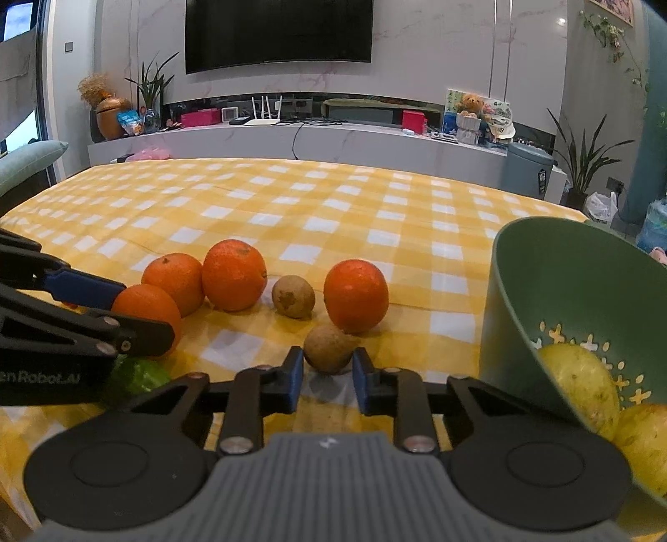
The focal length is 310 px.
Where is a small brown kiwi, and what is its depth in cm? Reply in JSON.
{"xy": [329, 348], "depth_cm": 15.6}
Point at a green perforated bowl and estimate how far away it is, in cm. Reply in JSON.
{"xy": [554, 283], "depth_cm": 17.0}
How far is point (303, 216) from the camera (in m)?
0.32
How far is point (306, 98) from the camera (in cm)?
167.2
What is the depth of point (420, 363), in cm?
16.5
